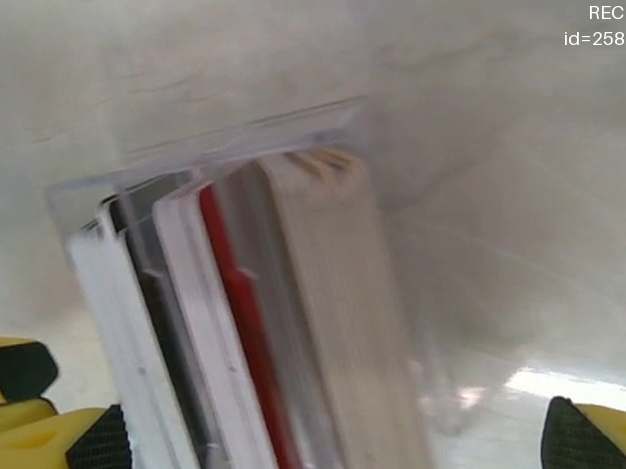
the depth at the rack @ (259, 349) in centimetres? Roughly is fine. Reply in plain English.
12 centimeters or so.

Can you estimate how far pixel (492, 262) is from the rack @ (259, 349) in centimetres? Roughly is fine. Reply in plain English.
Close to 7 centimeters.

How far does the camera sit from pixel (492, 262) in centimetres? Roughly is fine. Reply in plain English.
It's about 16 centimeters away.

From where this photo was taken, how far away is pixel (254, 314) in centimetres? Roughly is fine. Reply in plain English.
Looks like 12 centimeters.

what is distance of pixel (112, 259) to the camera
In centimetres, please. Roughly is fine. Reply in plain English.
14 centimeters or so.

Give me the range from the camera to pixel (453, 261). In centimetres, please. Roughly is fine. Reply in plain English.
Approximately 16 centimeters.

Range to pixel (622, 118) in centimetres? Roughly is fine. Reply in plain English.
Estimated at 13 centimeters.

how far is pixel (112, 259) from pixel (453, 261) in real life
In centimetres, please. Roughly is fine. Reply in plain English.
My estimate is 9 centimeters.

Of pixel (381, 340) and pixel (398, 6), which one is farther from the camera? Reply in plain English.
Pixel (398, 6) is the farther one.

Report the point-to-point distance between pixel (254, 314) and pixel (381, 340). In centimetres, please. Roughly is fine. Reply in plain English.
Approximately 3 centimeters.

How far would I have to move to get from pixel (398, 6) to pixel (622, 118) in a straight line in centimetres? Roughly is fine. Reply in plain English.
Around 6 centimeters.

